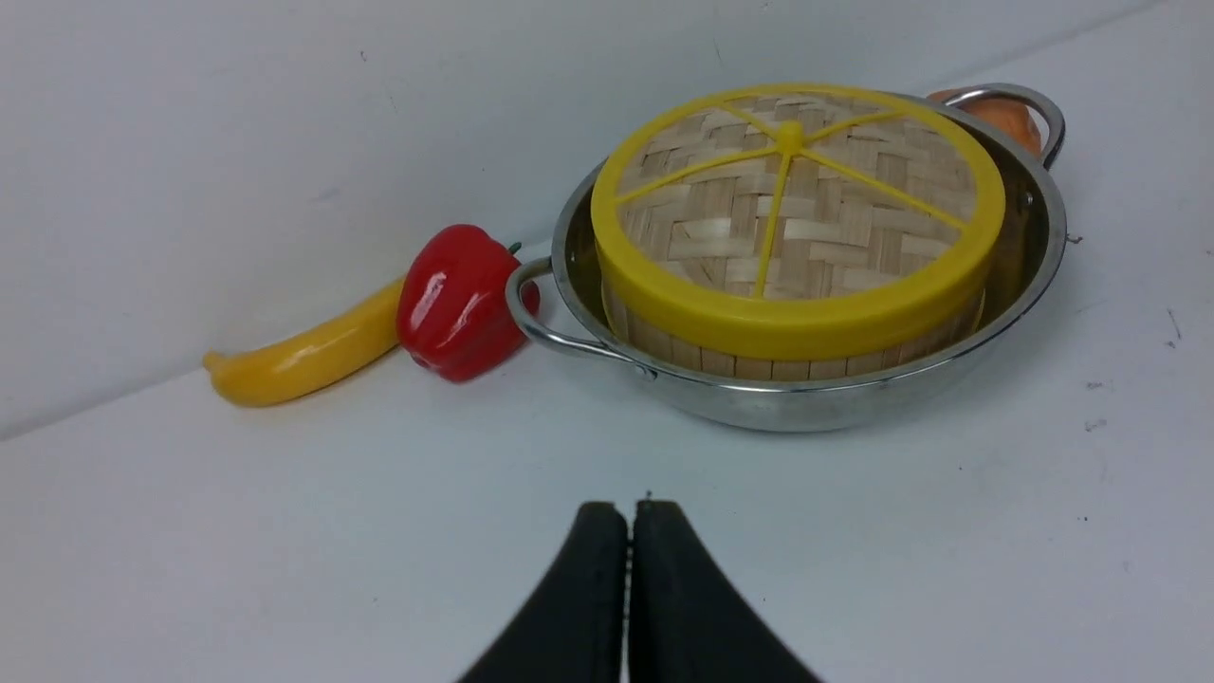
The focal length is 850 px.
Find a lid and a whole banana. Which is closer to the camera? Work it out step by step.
Lid: pixel (799, 200), depth ≈ 44.0 cm
Whole banana: pixel (263, 378), depth ≈ 52.7 cm
Compare the depths: 44.0 < 52.7
Answer: lid
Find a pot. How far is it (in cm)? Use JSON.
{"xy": [752, 404], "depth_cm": 41.2}
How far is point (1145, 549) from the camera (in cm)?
38.5
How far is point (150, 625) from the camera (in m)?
0.44
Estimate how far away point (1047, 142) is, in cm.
54.2
